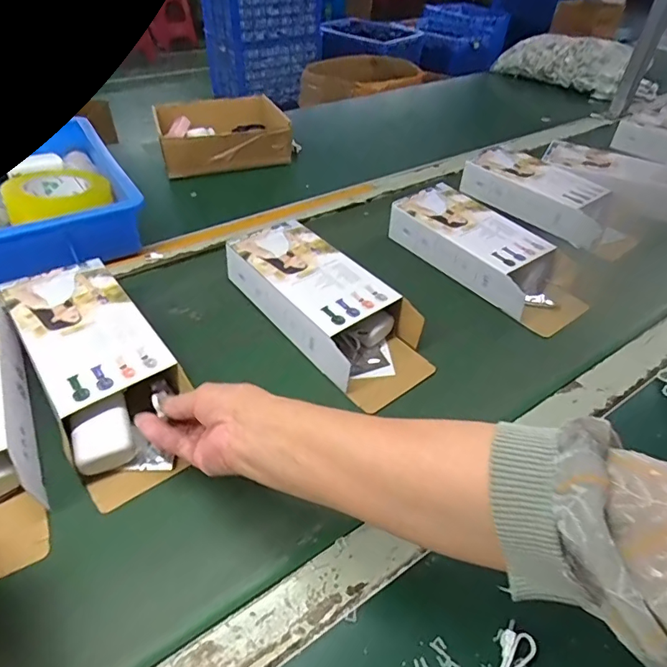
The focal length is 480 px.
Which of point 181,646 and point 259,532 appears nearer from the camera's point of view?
point 181,646

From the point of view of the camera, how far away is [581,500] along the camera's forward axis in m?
0.216

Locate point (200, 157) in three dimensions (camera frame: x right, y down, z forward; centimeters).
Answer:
(-21.0, -27.6, 74.7)

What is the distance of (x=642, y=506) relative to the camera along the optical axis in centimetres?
22.1

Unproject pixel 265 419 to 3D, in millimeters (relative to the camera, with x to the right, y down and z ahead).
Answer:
(-44, 56, 309)

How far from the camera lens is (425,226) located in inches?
23.14

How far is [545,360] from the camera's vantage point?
1.637 ft

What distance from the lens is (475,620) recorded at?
0.313m

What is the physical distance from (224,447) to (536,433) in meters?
0.193

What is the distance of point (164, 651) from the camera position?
297mm

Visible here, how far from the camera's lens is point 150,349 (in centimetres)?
41.8

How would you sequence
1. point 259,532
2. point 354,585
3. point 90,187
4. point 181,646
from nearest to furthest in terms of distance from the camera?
point 181,646 < point 354,585 < point 259,532 < point 90,187

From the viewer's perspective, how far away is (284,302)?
483 millimetres

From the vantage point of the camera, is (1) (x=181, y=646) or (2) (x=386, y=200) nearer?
(1) (x=181, y=646)

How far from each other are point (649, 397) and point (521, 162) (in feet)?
1.333

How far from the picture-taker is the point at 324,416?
0.295 metres

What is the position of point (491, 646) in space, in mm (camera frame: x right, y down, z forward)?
(100, 199, 301)

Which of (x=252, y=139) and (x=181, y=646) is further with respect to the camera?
(x=252, y=139)

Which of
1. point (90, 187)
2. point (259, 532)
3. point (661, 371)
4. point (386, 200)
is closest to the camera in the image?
point (259, 532)

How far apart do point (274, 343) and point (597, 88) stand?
1.088 metres

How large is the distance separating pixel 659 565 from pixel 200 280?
500 mm

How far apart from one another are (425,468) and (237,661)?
0.174m

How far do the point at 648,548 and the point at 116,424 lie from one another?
364 mm
